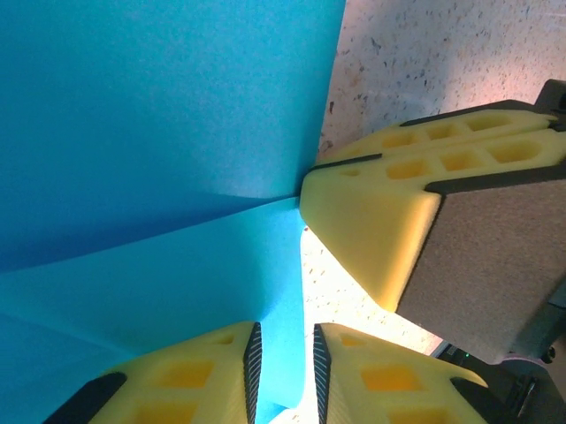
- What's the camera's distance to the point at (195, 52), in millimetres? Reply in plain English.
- From where the picture was taken, the point at (195, 52) is about 67 millimeters away.
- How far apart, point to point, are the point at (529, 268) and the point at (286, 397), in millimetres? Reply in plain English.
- The segment joining the point at (529, 268) and the point at (286, 397) has a length of 113 millimeters.
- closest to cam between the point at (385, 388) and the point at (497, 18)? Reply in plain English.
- When the point at (385, 388) and the point at (497, 18) are compared by distance to the camera, the closer is the point at (385, 388).
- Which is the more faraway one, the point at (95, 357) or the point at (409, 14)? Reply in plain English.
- Between the point at (95, 357) and the point at (409, 14), the greater distance from the camera belongs to the point at (409, 14).
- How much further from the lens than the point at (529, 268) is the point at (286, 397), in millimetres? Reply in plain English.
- The point at (286, 397) sits deeper in the scene than the point at (529, 268), by 74 millimeters.
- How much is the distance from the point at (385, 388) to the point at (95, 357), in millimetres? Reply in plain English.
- Straight-line distance, the point at (385, 388) to the point at (95, 357): 61 millimeters.
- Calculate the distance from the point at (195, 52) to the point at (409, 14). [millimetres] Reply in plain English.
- The estimated distance from the point at (409, 14) to the point at (195, 52) is 85 millimeters.
